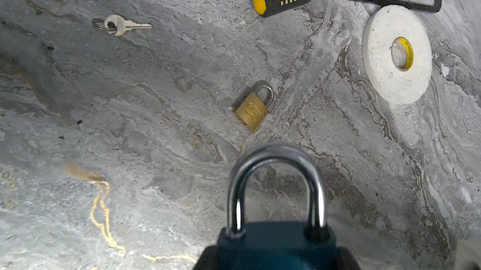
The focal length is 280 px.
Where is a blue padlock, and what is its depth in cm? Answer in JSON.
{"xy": [275, 259], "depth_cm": 8.0}
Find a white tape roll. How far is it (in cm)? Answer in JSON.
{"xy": [396, 26], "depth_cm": 34.9}
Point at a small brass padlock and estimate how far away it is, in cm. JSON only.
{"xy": [251, 111], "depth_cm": 24.8}
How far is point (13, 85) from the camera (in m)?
0.180
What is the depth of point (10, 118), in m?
0.179
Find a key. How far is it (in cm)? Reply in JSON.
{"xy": [117, 24], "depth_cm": 20.8}
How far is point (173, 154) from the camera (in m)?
0.224
